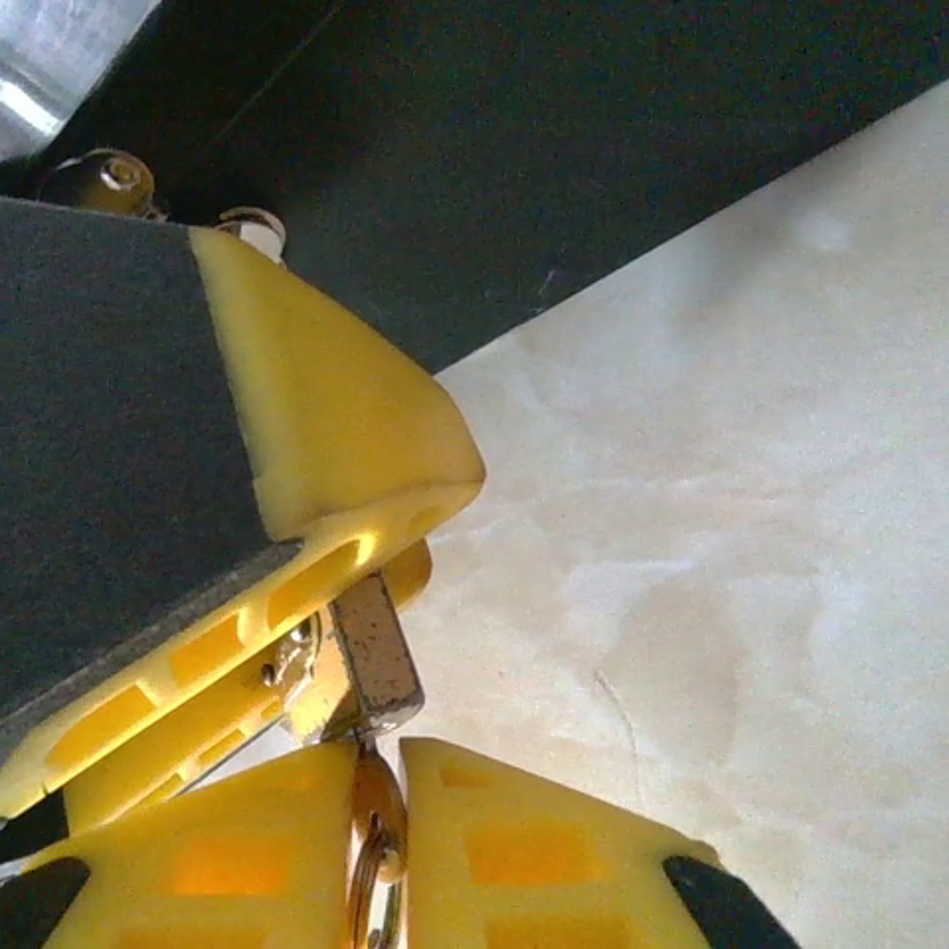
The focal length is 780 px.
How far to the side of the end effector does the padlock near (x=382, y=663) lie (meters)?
Right 0.001 meters.
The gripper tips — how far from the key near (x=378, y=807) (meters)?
Around 0.006 meters.
